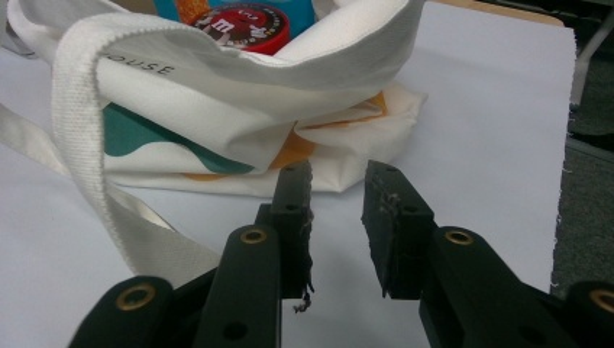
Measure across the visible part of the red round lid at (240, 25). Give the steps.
Real span ≈ 6.0 cm
Endpoints: (197, 19), (288, 33)
Span in the image = √((288 − 197)² + (33 − 19)²) = 92 px
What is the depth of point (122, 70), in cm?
16.9
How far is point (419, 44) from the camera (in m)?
0.32
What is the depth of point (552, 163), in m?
0.22
